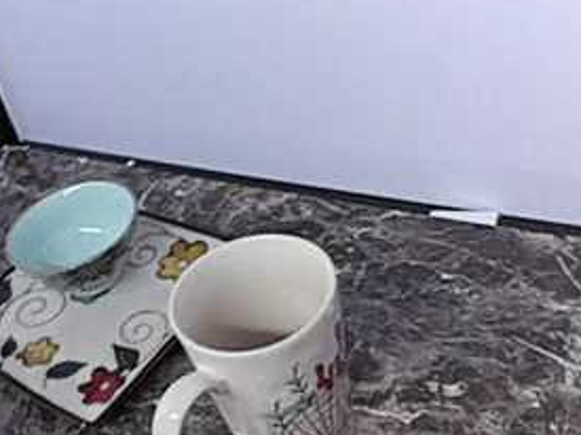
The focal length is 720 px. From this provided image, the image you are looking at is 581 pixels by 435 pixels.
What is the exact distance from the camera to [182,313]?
1.298ft

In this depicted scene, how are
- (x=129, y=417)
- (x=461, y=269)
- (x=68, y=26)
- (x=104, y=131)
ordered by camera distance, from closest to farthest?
(x=129, y=417) < (x=461, y=269) < (x=68, y=26) < (x=104, y=131)

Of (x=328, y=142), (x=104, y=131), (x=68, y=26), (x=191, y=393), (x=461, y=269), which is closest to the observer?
(x=191, y=393)

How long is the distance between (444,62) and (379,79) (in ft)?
0.210

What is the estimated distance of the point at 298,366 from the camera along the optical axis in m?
0.367

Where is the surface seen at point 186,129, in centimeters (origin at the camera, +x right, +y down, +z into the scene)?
(-11.0, -9.3, 75.9)

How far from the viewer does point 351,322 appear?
54.3cm

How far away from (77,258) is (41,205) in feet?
0.199

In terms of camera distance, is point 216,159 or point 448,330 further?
point 216,159

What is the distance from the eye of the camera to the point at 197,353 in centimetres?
36.0

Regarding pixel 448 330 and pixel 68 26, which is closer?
pixel 448 330

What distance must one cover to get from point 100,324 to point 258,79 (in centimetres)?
26.7

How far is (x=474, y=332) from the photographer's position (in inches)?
19.98

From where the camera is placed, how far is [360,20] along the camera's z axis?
22.60 inches

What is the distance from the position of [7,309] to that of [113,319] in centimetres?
11.0

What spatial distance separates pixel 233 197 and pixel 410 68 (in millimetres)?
221

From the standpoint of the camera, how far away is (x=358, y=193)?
27.17 inches

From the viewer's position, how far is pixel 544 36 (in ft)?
1.661

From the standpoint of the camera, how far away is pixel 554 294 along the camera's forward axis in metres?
0.517

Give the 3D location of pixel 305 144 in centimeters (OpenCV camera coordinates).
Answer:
(1.4, -7.0, 69.2)

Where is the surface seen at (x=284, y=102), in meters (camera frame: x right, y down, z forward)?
(-0.006, -0.107, 0.671)

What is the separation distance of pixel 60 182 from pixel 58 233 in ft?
0.606

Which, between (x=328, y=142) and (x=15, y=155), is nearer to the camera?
(x=328, y=142)
